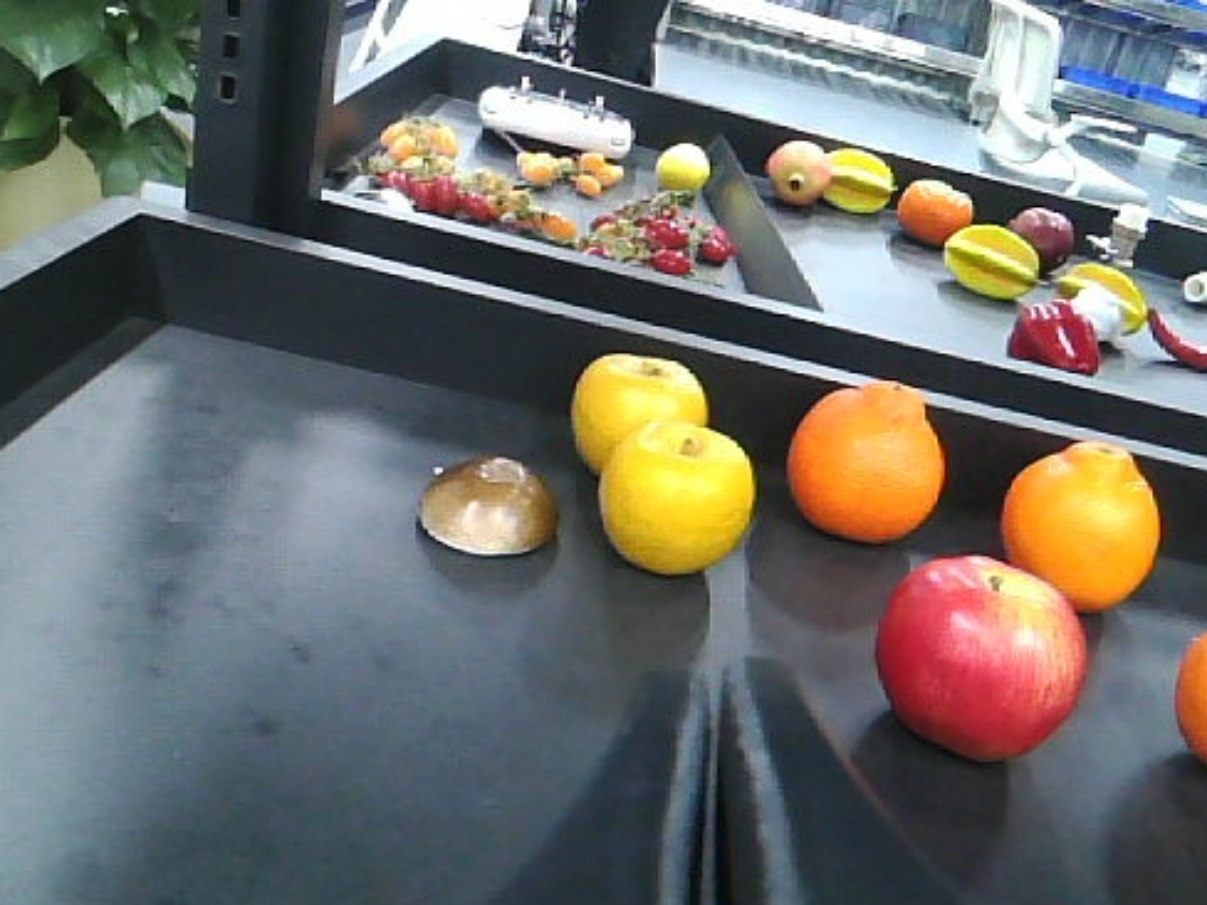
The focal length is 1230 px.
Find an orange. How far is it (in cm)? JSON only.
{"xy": [1082, 522], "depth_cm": 69.6}
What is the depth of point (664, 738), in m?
0.100
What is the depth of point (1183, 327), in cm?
146.1
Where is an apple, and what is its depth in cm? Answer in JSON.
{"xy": [978, 639], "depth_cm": 53.5}
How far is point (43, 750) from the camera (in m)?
0.447
